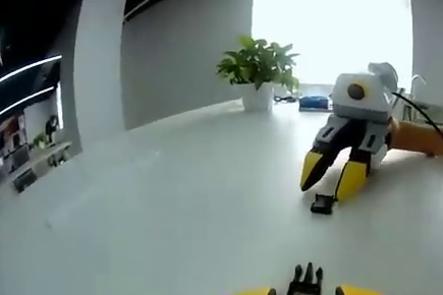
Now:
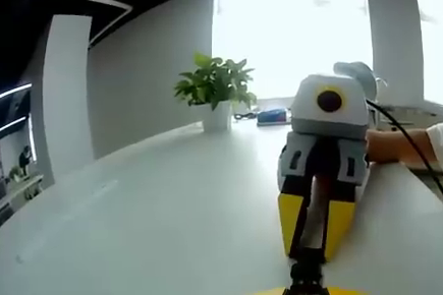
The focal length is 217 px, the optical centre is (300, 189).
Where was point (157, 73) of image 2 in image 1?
[194, 51]
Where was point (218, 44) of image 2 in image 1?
[258, 26]
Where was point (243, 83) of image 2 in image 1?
[288, 67]
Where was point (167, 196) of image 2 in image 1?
[216, 169]
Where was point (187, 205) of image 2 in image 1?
[240, 180]
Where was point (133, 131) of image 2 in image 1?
[166, 106]
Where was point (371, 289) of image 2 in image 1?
[420, 270]
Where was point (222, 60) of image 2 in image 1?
[267, 42]
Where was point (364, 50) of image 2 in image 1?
[403, 46]
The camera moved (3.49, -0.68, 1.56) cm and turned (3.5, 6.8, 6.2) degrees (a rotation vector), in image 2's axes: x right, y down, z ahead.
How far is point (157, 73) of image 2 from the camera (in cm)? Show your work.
Same point in image 1: (194, 51)
Lens distortion: too large to triangulate
Depth ≈ 212.3 cm
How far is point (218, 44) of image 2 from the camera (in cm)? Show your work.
Same point in image 1: (258, 26)
Lens distortion: too large to triangulate
Depth ≈ 199.4 cm
